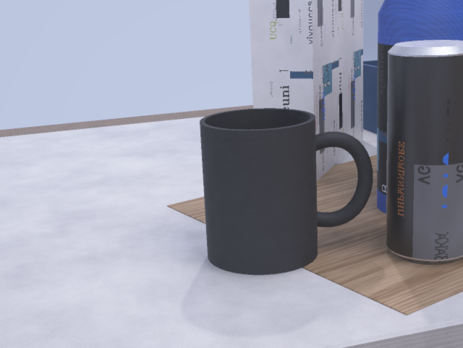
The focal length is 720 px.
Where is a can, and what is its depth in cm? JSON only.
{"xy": [425, 151], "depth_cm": 42.8}
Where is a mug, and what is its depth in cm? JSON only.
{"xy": [270, 188], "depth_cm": 43.2}
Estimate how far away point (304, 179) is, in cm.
44.2
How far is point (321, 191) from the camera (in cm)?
61.3
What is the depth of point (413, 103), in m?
0.424
